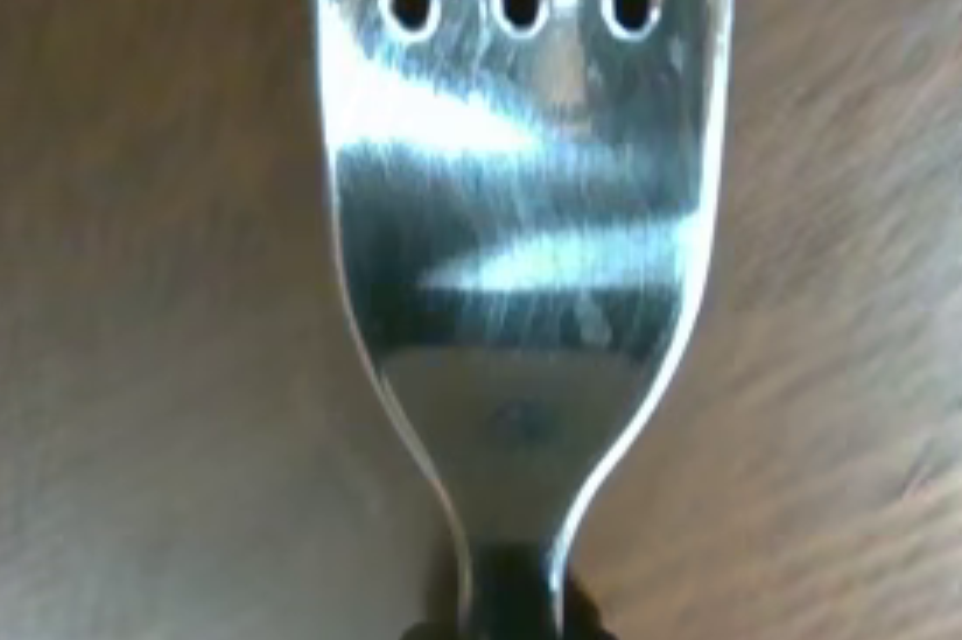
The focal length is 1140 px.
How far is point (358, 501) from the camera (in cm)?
8.9
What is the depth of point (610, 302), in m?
0.08
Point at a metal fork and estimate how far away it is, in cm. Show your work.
Location: (522, 131)
Endpoints: (341, 267), (704, 267)
Size in pixels = 704 - 341 = 363 px
True size ≈ 2.4 cm
Distance from the camera = focal length · true size / size in pixels = 1140 · 2.4 / 363 = 7.5 cm
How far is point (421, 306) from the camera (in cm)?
7.7
